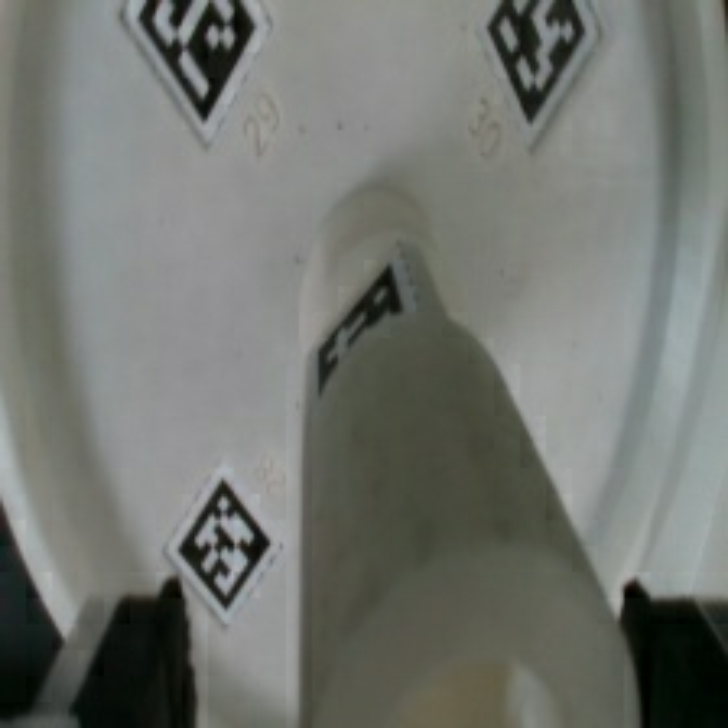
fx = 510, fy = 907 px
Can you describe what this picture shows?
A pale post stands out toward the camera from a whitish rounded plate with a raised rim and coded stickers, with dark gripper parts at the lower corners.
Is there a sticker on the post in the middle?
Yes, a black-and-white sticker is visible on the post.
Compared with point (687, 456), is the disc at (359, 196) farther from the camera? Yes or no?
No.
Estimate depth: the post at (424, 489).
Approximately 6.2 cm.
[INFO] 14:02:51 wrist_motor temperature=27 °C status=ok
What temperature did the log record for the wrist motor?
The log recorded a wrist motor temperature of 27 °C.
What is the distance between the disc at (359, 196) and the post at (424, 489), measured point to point?
Approximately 8.8 cm.
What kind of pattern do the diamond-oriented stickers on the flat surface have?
They have a blocky black-and-white pattern, like square coded markers.
